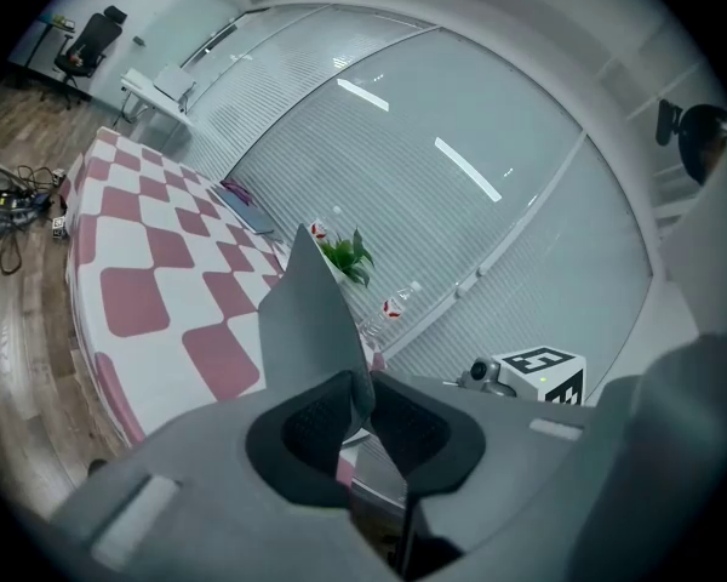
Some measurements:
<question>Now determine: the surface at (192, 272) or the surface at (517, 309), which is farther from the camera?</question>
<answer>surface at (517, 309)</answer>
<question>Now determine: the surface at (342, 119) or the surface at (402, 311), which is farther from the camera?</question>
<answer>surface at (342, 119)</answer>
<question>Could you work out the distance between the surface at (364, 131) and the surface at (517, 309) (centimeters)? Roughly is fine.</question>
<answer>93</answer>
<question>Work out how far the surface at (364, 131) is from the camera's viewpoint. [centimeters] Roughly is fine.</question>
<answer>59</answer>
